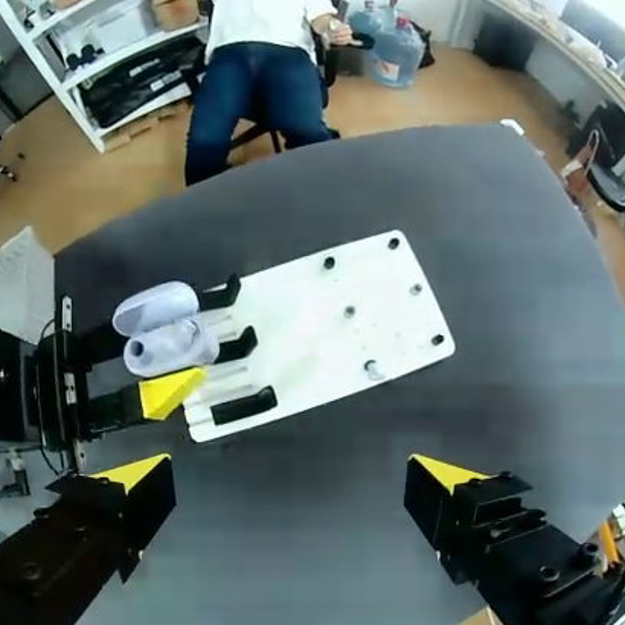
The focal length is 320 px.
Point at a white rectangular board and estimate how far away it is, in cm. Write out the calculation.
Position in the image: (323, 322)
Endpoints: (279, 265), (327, 402)
Span in the image = sqrt((327 - 279)^2 + (402 - 265)^2) = 145 px
True span: about 15.8 cm
Distance from the camera = focal length * true span / span in the image = 320 * 15.8 / 145 = 34.9 cm
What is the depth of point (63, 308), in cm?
18.2
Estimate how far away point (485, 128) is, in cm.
40.3
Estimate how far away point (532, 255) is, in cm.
35.0
